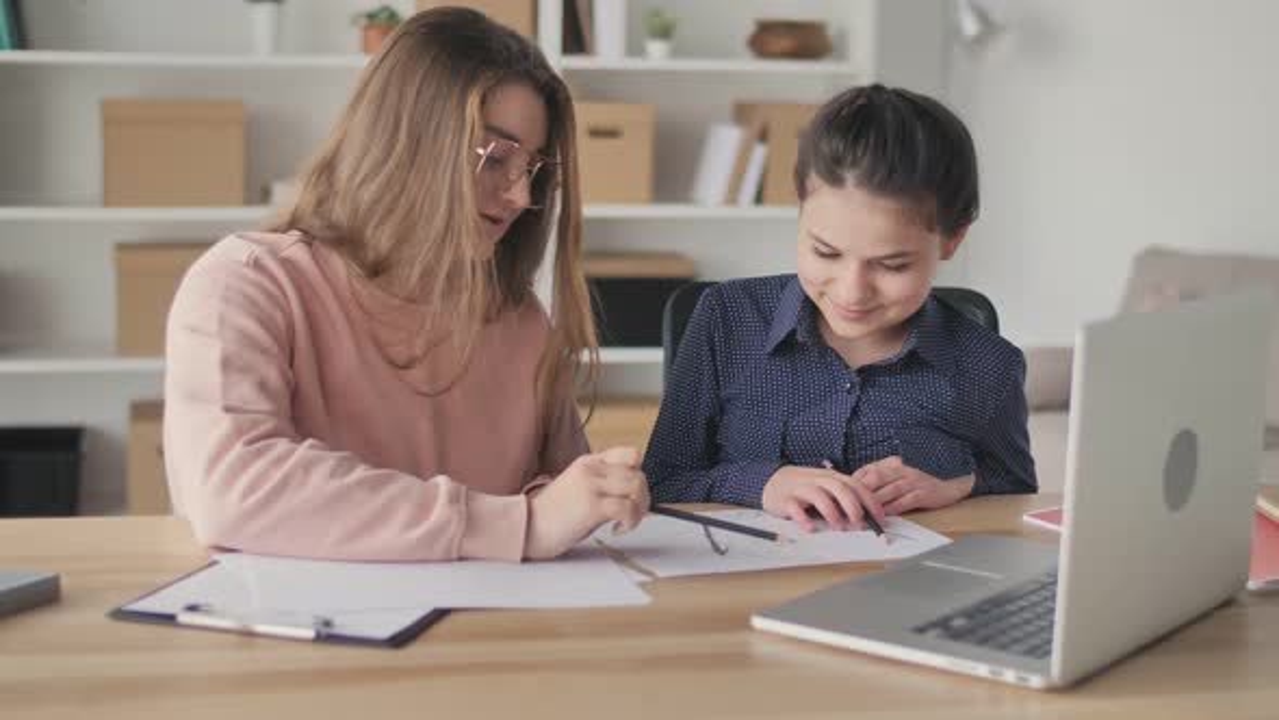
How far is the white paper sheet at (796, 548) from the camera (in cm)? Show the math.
Edges: (609, 550), (926, 528)
Actual size ≈ 28.1 cm
Size in the image = sqrt((926 - 609)^2 + (550 - 528)^2) = 318 px
Focal length ≈ 1690 px
Distance = focal length * actual size / size in the image = 1690 * 28.1 / 318 = 149.3 cm
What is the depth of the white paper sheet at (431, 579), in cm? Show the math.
Edges: (227, 574), (641, 577)
Actual size ≈ 32.5 cm
Size in the image = sqrt((641 - 227)^2 + (577 - 574)^2) = 414 px
Distance = focal length * actual size / size in the image = 1690 * 32.5 / 414 = 132.7 cm
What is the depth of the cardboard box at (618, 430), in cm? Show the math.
Edges: (586, 427), (652, 427)
Actual size ≈ 16.3 cm
Size in the image = 652 - 586 = 66 px
Distance = focal length * actual size / size in the image = 1690 * 16.3 / 66 = 417.4 cm
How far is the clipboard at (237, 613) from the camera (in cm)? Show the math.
Edges: (111, 615), (449, 611)
Actual size ≈ 24.4 cm
Size in the image = sqrt((449 - 111)^2 + (615 - 611)^2) = 338 px
Distance = focal length * actual size / size in the image = 1690 * 24.4 / 338 = 122.0 cm
